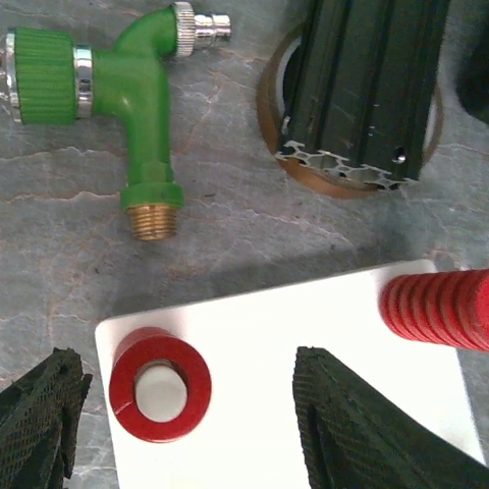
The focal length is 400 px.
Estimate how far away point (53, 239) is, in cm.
18.2
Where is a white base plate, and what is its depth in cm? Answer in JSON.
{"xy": [248, 335], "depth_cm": 17.5}
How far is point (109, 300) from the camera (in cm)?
18.1
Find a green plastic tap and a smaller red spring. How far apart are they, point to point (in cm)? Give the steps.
Green plastic tap: at (53, 80), depth ≈ 15.6 cm
Smaller red spring: at (431, 308), depth ≈ 14.9 cm
Gap across the image ≈ 17.0 cm
Depth gap = 15.6 - 14.9 = 0.7 cm
Total distance = √(gap across the image² + depth gap²) = √(17.0² + 0.7²) = 17.0 cm
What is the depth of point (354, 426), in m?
0.06
